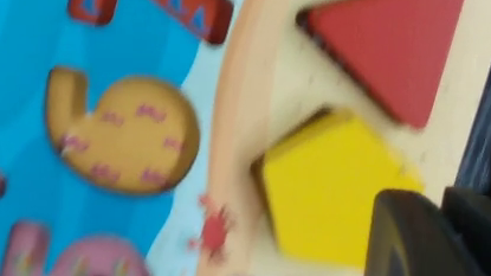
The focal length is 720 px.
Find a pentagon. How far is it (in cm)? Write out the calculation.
Position in the image: (329, 184)
Endpoints: (283, 252), (374, 131)
Size in pixels = √((374 - 283)² + (252 - 131)²) = 151 px
Physical size ≈ 3.6 cm
Depth = focal length × physical size / size in pixels = 720 × 3.6 / 151 = 17.2 cm
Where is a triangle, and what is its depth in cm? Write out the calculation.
Position in the image: (394, 40)
Endpoints: (307, 13), (446, 54)
Size in pixels = √((446 - 307)² + (54 - 13)²) = 145 px
Physical size ≈ 3.3 cm
Depth = focal length × physical size / size in pixels = 720 × 3.3 / 145 = 16.4 cm
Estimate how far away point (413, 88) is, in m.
0.167
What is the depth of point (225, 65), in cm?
17.4
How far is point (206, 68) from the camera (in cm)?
17.4
